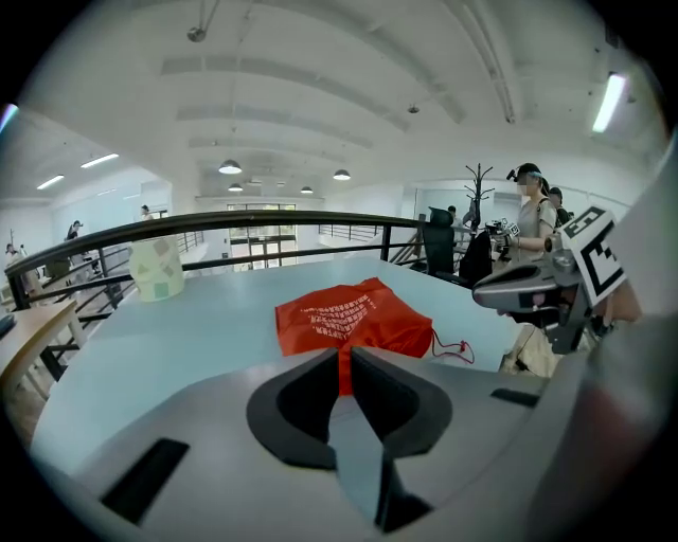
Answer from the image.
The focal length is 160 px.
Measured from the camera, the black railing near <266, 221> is 718 millimeters away.
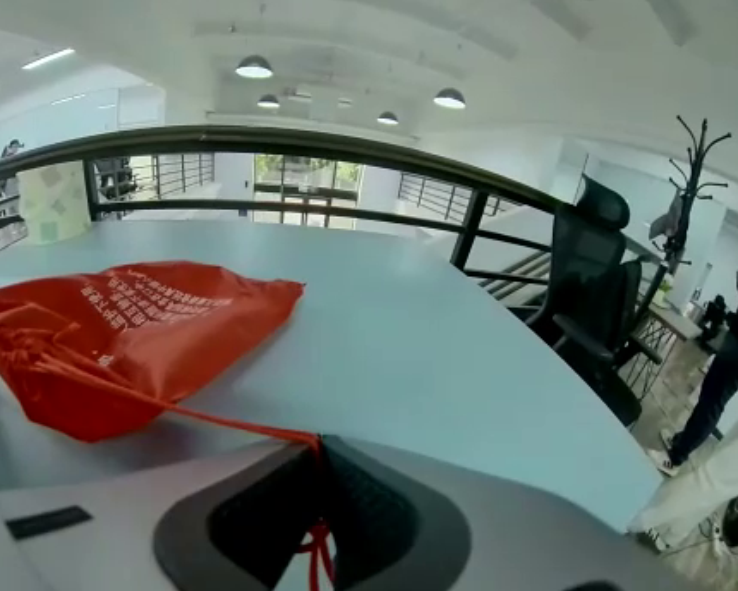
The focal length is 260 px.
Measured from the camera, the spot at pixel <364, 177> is 6222 millimeters away.
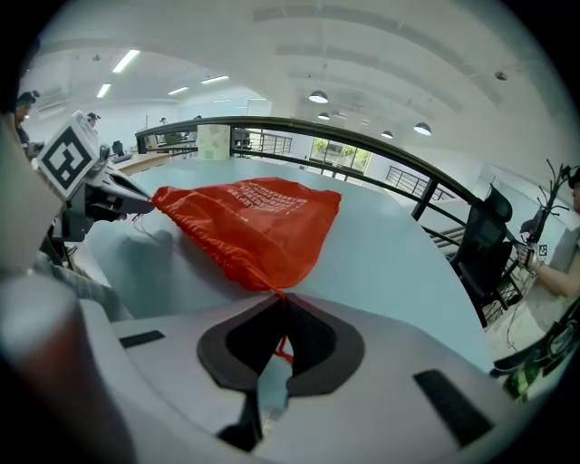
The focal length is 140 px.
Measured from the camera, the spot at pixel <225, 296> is 128 millimeters away.
